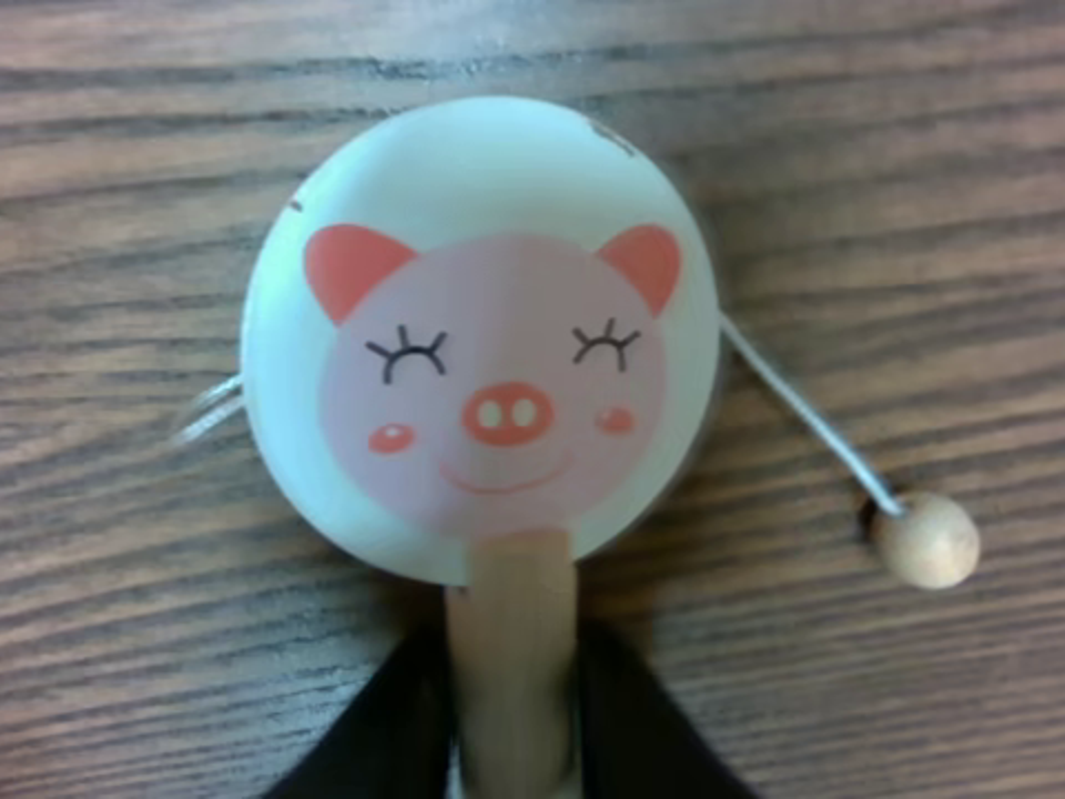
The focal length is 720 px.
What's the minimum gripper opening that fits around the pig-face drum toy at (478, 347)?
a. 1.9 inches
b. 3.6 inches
a
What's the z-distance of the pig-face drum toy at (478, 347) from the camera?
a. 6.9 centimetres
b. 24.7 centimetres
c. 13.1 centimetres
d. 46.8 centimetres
a
